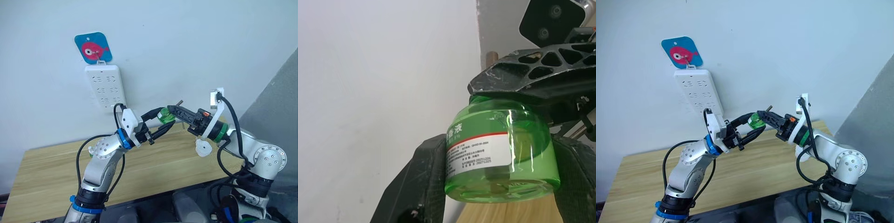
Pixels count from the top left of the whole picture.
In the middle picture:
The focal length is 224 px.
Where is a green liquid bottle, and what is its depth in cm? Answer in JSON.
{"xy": [499, 150], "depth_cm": 7.3}
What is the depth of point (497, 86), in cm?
8.6
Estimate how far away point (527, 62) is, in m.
0.091
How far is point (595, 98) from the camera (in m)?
0.112
